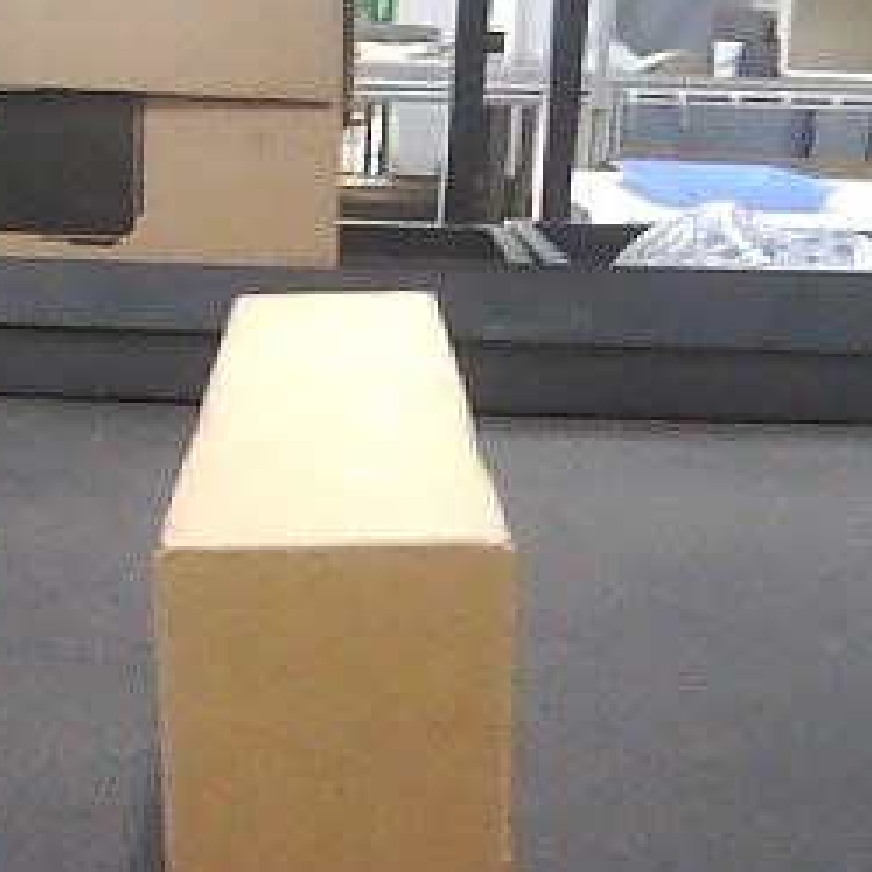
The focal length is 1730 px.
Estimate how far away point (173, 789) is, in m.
0.280
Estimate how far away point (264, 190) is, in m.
0.964
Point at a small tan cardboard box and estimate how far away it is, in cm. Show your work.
Pixel: (337, 548)
Edges: (159, 654), (513, 654)
Apparent size = 513 - 159 = 354 px
True size ≈ 5.5 cm
Depth = focal length · true size / apparent size = 1730 · 5.5 / 354 = 26.9 cm
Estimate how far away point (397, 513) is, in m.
0.276
